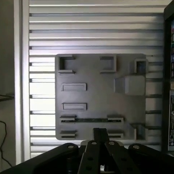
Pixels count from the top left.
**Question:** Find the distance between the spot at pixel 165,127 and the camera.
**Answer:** The spot at pixel 165,127 sits about 0.33 metres away.

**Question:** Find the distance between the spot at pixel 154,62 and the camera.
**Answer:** The spot at pixel 154,62 sits about 0.34 metres away.

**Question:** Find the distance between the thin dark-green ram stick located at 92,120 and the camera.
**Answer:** The thin dark-green ram stick located at 92,120 sits about 0.34 metres away.

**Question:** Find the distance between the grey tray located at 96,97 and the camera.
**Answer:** The grey tray located at 96,97 sits about 0.34 metres away.

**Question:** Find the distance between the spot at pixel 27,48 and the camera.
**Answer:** The spot at pixel 27,48 sits about 0.35 metres away.

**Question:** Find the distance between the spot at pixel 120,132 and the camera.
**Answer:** The spot at pixel 120,132 sits about 0.34 metres away.

